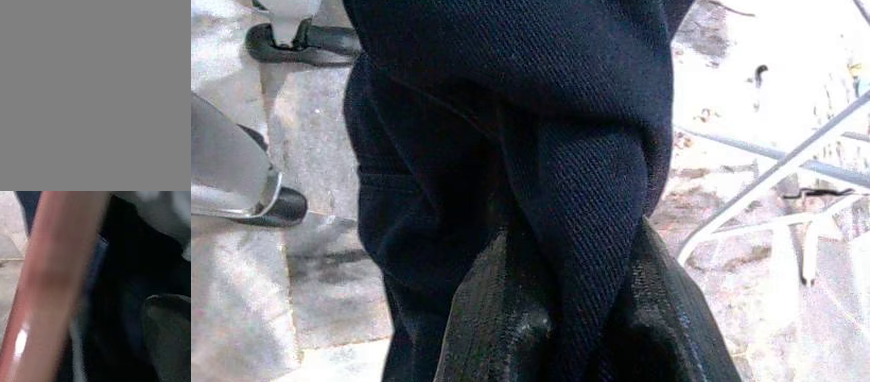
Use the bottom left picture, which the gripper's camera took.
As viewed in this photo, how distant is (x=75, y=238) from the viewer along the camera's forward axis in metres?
0.073

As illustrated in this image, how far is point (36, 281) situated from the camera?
2.83 inches

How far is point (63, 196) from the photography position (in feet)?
0.237

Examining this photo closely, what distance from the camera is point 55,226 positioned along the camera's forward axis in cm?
7.2

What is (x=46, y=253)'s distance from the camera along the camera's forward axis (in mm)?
72

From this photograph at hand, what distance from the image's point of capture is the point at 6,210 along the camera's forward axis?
1021 mm

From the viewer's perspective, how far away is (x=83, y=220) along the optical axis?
7.3 cm

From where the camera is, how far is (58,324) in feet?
0.240
